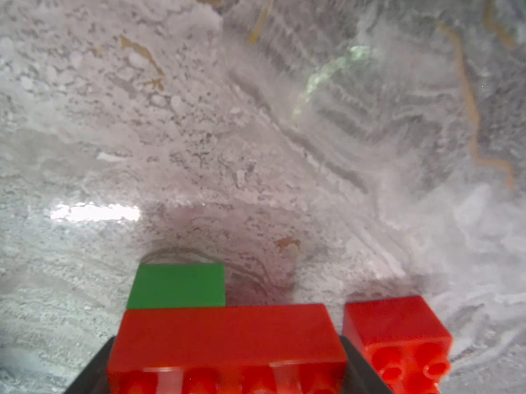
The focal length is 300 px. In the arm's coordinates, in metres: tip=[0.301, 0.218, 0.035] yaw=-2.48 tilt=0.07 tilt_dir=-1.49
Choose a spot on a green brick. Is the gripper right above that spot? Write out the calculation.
Green brick: at (176, 291)
Spot straight below the gripper: (226, 354)
Error right in the picture ~ -0.017 m
Error up in the picture ~ 0.013 m
Picture right, in the arm's axes = (cos(yaw), sin(yaw)) = (cos(-2.48), sin(-2.48)) = (-0.789, -0.614)
Picture up, in the arm's axes = (-sin(yaw), cos(yaw)) = (0.614, -0.789)
Move = error right * picture right + error up * picture up = -0.017 * (-0.789, -0.614) + 0.013 * (0.614, -0.789) = (0.021, 0.000) m
Target = tip + move = (0.301, 0.218) + (0.021, 0.000) = (0.322, 0.218) m
Distance to move = sqrt(0.021**2 + 0.000**2) = 0.021 m
Lined up (within 0.02 m)? 0.021 >= 0.02, so no
